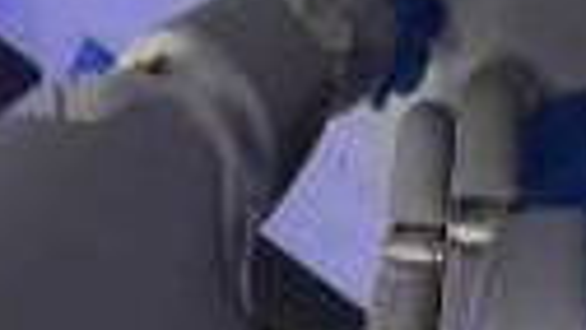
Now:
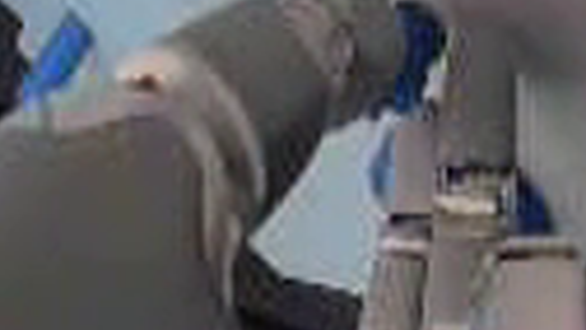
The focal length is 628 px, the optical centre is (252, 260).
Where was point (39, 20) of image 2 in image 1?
[58, 62]
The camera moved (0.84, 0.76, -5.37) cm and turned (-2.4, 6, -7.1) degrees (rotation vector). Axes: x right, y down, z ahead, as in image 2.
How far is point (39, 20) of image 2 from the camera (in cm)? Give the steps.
In image 1: (58, 62)
Lens distortion: too large to triangulate
Estimated depth ≈ 31.1 cm
